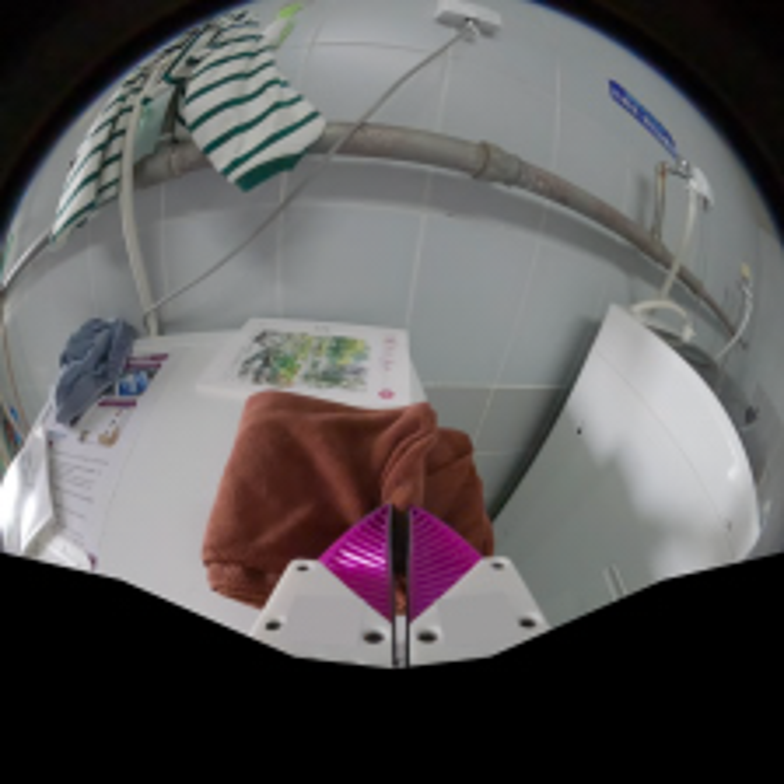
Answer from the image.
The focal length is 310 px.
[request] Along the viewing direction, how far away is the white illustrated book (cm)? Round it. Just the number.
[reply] 35
